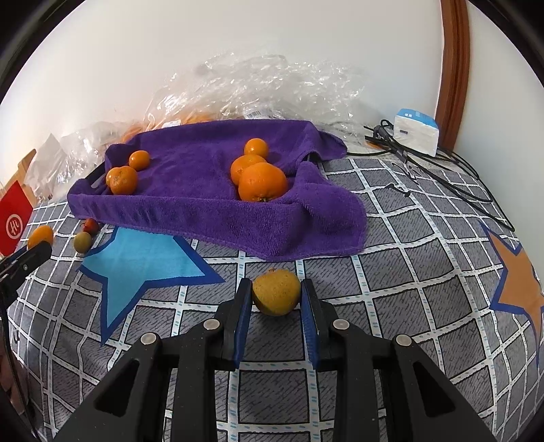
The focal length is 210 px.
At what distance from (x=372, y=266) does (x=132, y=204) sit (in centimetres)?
21.1

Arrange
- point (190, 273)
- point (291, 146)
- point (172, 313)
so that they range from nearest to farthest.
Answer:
point (172, 313) → point (190, 273) → point (291, 146)

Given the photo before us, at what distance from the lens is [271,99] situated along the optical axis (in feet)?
1.063

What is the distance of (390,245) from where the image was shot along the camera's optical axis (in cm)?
15.3

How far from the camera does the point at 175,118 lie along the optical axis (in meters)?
0.344

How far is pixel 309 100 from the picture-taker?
337mm

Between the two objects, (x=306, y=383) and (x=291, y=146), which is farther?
(x=291, y=146)

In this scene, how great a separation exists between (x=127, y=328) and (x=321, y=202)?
0.169 metres

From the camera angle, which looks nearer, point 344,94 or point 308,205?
point 308,205

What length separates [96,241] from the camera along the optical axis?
0.168m

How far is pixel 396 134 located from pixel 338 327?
1.215 ft

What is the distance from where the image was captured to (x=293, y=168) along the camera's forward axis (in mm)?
203

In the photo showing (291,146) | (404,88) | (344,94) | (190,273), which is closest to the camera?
(190,273)

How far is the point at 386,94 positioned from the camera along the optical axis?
1.196 ft

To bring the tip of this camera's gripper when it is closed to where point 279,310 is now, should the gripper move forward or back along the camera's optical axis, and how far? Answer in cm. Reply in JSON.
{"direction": "back", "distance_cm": 2.6}

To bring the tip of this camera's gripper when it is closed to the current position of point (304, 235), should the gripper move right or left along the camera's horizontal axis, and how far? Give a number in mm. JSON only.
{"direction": "right", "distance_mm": 19}

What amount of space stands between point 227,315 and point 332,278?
8.2cm

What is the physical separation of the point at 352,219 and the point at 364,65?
42.3cm

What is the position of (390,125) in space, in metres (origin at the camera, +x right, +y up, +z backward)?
(0.260, 0.242, -0.383)

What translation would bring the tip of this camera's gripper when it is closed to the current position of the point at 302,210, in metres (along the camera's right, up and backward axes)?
(0.017, 0.050, -0.011)

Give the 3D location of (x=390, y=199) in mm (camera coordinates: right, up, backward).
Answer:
(116, 32, -190)

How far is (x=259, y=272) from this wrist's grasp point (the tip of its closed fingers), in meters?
0.024

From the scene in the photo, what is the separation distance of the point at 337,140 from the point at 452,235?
19.3 cm

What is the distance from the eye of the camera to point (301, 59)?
1.087ft

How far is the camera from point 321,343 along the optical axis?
6.7 cm

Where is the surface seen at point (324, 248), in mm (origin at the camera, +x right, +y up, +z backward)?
(35, -13, -151)
